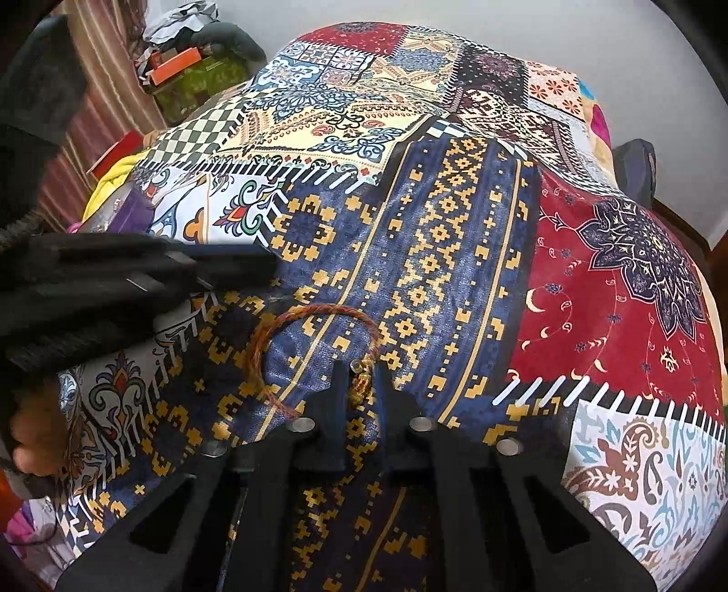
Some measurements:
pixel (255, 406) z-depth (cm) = 11.2
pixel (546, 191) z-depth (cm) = 13.1
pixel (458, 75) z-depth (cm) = 36.2
